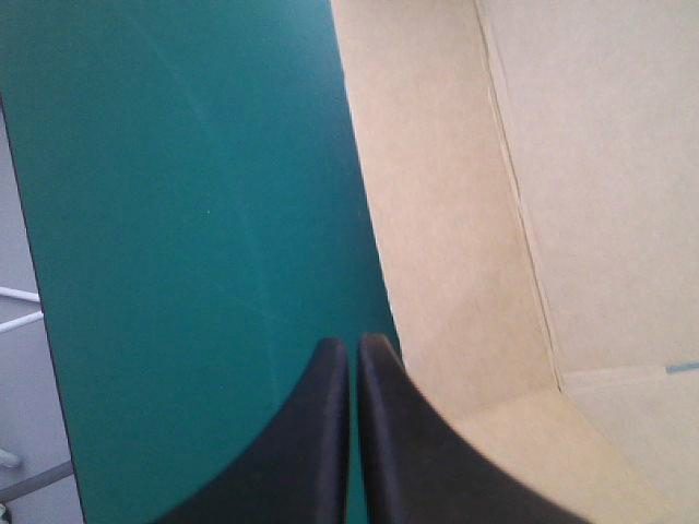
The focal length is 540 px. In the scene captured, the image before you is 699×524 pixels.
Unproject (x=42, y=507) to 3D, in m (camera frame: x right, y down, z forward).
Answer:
(-0.717, 0.645, 1.289)

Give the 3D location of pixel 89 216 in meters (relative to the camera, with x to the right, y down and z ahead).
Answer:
(-0.220, -0.016, 0.468)

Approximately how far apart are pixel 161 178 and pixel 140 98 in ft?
0.259

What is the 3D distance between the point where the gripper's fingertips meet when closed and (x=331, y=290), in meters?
0.268

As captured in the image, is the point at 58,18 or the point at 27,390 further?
the point at 27,390

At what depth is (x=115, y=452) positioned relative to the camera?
41.9 cm

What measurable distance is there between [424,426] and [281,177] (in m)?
0.350

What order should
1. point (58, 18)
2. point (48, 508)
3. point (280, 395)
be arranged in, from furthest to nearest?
point (48, 508) > point (58, 18) > point (280, 395)

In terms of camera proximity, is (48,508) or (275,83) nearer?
(275,83)

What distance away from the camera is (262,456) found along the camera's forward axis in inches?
2.90

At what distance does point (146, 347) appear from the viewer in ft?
1.401

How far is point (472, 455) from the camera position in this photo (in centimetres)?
7.1

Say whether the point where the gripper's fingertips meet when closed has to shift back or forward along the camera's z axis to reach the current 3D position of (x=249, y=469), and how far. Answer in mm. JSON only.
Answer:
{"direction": "back", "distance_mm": 50}

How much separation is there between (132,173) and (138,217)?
0.041m

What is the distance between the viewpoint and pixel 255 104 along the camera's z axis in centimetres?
43.6

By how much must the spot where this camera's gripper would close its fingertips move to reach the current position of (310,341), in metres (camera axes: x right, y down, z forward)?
(-0.026, 0.044, 0.266)

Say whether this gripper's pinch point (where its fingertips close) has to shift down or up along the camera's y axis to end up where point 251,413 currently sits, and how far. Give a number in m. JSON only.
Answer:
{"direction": "down", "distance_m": 0.097}

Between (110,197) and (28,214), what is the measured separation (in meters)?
0.087

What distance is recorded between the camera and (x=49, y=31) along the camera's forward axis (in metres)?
0.524

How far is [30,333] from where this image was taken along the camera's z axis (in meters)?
1.383

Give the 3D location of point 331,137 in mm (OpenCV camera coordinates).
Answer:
(-10, -75, 410)

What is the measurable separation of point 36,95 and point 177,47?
0.504 ft

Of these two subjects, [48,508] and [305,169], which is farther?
[48,508]

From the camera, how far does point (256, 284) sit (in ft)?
1.337

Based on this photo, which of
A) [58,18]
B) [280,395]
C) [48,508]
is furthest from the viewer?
[48,508]

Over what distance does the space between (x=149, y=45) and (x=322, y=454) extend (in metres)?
0.485

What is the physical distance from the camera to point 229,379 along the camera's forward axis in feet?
1.313
